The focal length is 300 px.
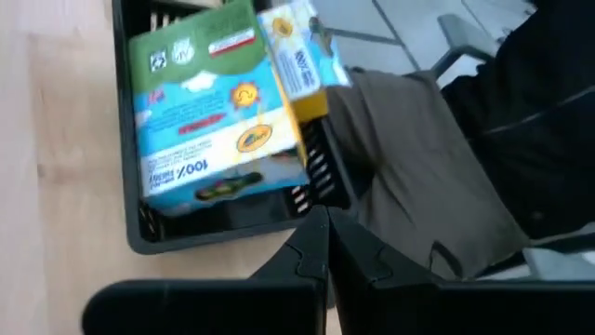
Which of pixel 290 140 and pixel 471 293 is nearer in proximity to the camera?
pixel 471 293

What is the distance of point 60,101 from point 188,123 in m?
0.104

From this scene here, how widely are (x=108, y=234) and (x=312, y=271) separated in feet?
0.458

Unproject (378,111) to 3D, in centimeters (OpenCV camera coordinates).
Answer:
(16.1, -12.0, 61.3)

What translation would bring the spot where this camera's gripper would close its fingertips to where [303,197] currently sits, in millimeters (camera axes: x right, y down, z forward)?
(-8, -1, 84)

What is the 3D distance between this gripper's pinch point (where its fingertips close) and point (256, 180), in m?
0.044

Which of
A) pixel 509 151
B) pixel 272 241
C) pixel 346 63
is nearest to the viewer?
pixel 272 241

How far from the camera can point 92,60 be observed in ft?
0.660

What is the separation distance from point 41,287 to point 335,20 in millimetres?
2208

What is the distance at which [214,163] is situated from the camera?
127 millimetres

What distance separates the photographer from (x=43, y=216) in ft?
0.486

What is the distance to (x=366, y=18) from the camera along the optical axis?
2243 millimetres

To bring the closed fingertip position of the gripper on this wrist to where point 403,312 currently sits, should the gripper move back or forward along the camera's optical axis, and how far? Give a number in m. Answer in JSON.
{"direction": "back", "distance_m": 0.064}

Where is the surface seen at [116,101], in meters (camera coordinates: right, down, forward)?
(-0.119, -0.044, 0.194)

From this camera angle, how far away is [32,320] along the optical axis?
12.9 cm

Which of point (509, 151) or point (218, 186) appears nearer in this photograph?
point (218, 186)

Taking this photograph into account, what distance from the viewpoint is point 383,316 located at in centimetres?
5.3

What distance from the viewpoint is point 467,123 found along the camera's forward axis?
2.100 ft

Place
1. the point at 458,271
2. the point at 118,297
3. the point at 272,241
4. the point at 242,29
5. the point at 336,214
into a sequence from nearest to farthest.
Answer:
the point at 118,297 → the point at 336,214 → the point at 242,29 → the point at 272,241 → the point at 458,271

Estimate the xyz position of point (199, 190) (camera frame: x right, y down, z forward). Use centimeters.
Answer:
(-4.4, 0.9, 13.2)

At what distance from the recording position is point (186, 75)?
146 millimetres

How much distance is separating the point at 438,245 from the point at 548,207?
240 mm

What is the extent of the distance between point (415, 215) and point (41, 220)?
20.13 inches

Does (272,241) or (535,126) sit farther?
(535,126)

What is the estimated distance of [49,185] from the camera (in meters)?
0.156

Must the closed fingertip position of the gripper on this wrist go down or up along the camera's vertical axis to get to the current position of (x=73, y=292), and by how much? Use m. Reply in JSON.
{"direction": "down", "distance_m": 0.038}

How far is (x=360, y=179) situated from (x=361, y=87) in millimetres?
189
